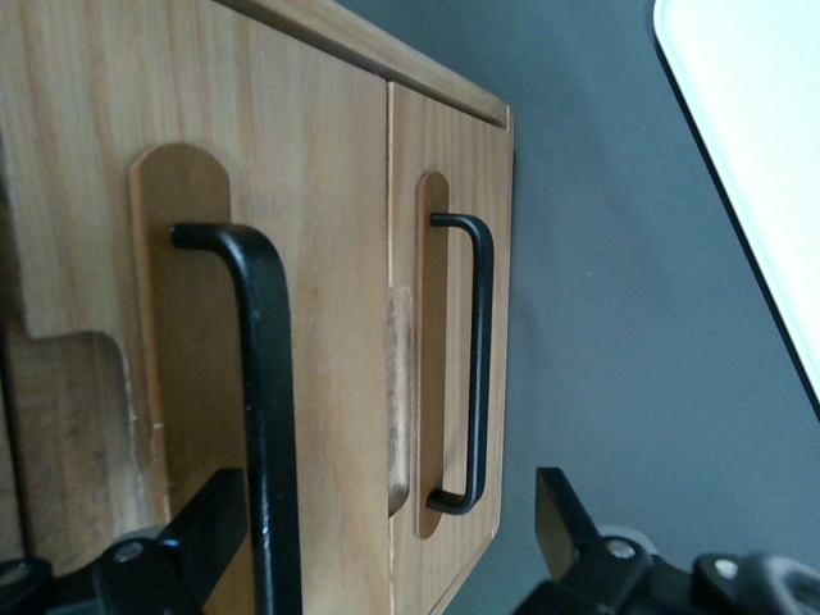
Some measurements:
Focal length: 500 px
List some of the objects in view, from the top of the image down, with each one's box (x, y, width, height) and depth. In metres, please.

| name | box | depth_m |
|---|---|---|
| wooden cabinet | [0, 0, 511, 615] | 0.127 |
| white panel | [655, 0, 165, 395] | 0.288 |

